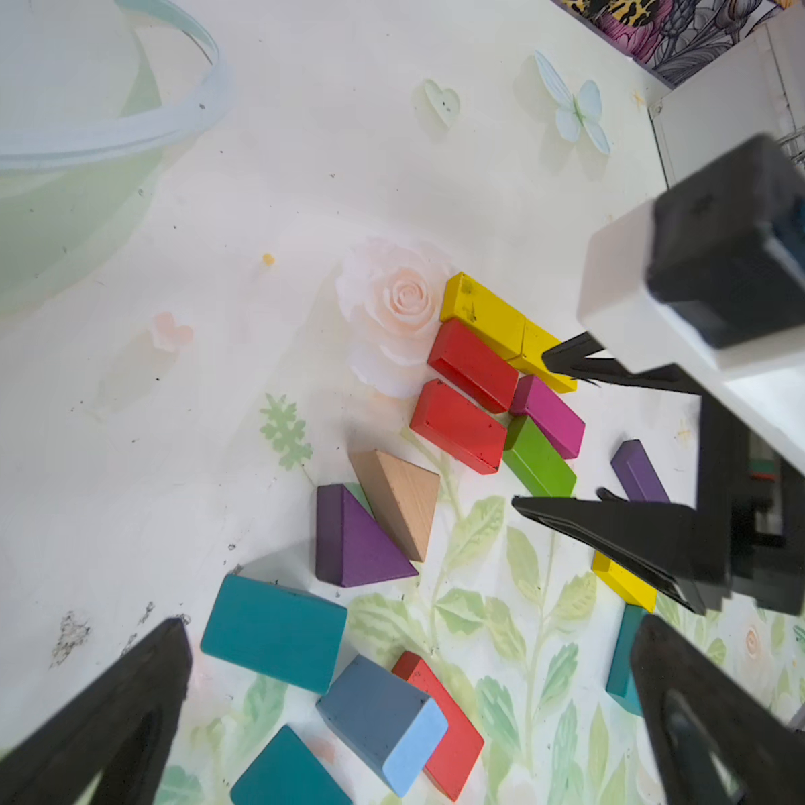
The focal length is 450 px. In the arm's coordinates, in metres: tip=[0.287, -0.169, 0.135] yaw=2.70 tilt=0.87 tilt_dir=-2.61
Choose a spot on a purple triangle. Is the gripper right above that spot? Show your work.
Purple triangle: pixel (357, 555)
Where the gripper would land: (254, 567)
Gap right in the picture ≈ 0.036 m
Gap up in the picture ≈ 0.005 m
Picture right, in the arm's axes = (cos(yaw), sin(yaw)) = (cos(2.70), sin(2.70)) = (-0.904, 0.427)
Picture up, in the arm's axes = (-sin(yaw), cos(yaw)) = (-0.427, -0.904)
Move = gap right · picture right + gap up · picture up = 0.036 · (-0.904, 0.427) + 0.005 · (-0.427, -0.904) = (-0.035, 0.011) m
New position = tip + move = (0.287, -0.169) + (-0.035, 0.011) = (0.252, -0.158) m
Length of the move = √((-0.035)² + 0.011²) = 0.037 m
Lined up (within 0.02 m)? 0.037 ≥ 0.02, so no
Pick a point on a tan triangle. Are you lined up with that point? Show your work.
Tan triangle: pixel (401, 488)
Where the gripper would land: (254, 567)
Gap right in the picture ≈ 0.061 m
Gap up in the picture ≈ 0.033 m
Picture right, in the arm's axes = (cos(yaw), sin(yaw)) = (cos(2.70), sin(2.70)) = (-0.904, 0.427)
Picture up, in the arm's axes = (-sin(yaw), cos(yaw)) = (-0.427, -0.904)
Move = gap right · picture right + gap up · picture up = 0.061 · (-0.904, 0.427) + 0.033 · (-0.427, -0.904) = (-0.069, -0.004) m
New position = tip + move = (0.287, -0.169) + (-0.069, -0.004) = (0.218, -0.173) m
Length of the move = √((-0.069)² + (-0.004)²) = 0.069 m
Lined up (within 0.02 m)? 0.069 ≥ 0.02, so no
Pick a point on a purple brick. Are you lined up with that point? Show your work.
Purple brick: pixel (535, 404)
Where the gripper would land: (254, 567)
Gap right in the picture ≈ 0.177 m
Gap up in the picture ≈ 0.086 m
Picture right, in the arm's axes = (cos(yaw), sin(yaw)) = (cos(2.70), sin(2.70)) = (-0.904, 0.427)
Picture up, in the arm's axes = (-sin(yaw), cos(yaw)) = (-0.427, -0.904)
Move = gap right · picture right + gap up · picture up = 0.177 · (-0.904, 0.427) + 0.086 · (-0.427, -0.904) = (-0.197, -0.002) m
New position = tip + move = (0.287, -0.169) + (-0.197, -0.002) = (0.090, -0.171) m
Length of the move = √((-0.197)² + (-0.002)²) = 0.197 m
Lined up (within 0.02 m)? 0.197 ≥ 0.02, so no
